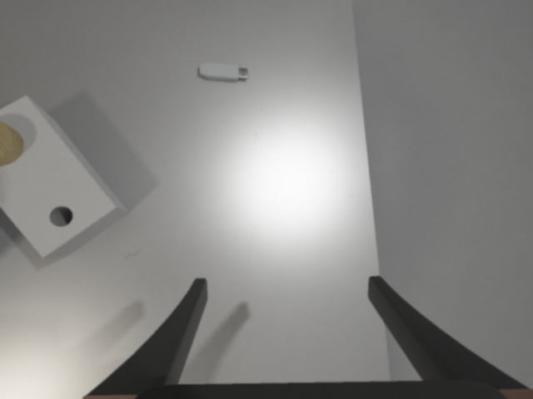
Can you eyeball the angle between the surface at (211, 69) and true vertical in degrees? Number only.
88

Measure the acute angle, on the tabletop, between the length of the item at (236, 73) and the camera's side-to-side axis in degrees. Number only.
2

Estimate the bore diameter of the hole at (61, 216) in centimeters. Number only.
1

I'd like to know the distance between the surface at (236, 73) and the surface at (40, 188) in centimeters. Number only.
14

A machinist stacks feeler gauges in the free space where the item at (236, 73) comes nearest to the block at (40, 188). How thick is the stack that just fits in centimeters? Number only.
10

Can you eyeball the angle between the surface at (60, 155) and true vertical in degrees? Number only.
90

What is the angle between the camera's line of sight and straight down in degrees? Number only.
16

